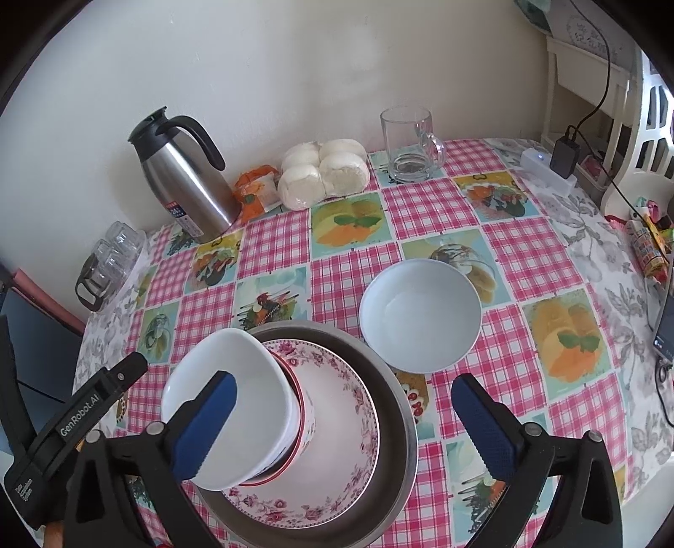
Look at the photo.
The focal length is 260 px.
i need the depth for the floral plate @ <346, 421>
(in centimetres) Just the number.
21.1
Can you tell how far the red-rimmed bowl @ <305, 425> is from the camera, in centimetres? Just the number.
16.1
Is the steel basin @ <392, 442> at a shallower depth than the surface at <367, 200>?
Yes
